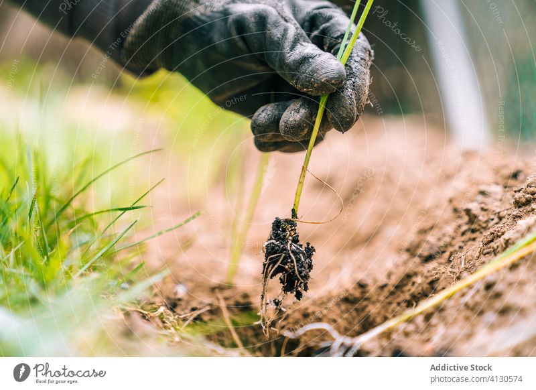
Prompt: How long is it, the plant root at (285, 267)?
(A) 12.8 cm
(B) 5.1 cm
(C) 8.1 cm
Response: B

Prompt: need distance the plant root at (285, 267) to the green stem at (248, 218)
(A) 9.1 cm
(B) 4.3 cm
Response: A

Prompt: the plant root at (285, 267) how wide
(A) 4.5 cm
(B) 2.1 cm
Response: B

